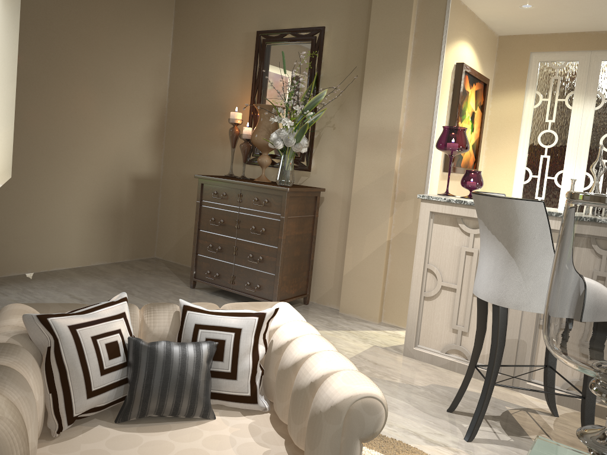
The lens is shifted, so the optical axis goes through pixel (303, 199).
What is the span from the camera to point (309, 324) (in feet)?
4.75

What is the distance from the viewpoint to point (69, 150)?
12.6 ft

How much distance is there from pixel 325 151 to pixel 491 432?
2.07 meters

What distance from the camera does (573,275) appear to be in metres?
0.83

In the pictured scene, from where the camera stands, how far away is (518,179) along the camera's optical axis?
393 centimetres

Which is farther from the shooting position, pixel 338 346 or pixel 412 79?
pixel 412 79

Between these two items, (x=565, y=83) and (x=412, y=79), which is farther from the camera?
(x=565, y=83)

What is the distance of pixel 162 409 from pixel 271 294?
6.95 feet

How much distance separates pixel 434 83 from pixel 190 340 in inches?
93.0

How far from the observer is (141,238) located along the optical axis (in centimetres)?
447

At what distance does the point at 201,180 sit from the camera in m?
3.65

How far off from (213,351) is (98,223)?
3122mm

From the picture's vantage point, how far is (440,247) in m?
2.73

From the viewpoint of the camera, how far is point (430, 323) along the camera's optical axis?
2766 millimetres

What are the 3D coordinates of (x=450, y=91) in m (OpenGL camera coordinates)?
(0.93, 0.68, -3.31)

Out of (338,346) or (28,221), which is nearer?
(338,346)

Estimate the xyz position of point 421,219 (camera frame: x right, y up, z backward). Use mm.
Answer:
(620, -106, -2753)

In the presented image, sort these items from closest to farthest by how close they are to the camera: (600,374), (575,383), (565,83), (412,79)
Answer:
(600,374) < (575,383) < (412,79) < (565,83)

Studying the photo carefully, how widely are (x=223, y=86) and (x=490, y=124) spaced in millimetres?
2093

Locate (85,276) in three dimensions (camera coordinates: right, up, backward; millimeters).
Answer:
(-1564, -556, -3759)

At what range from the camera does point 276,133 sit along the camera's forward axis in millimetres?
3332

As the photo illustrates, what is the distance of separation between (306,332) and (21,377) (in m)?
0.68

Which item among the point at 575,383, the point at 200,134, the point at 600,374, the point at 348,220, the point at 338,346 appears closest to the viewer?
the point at 600,374
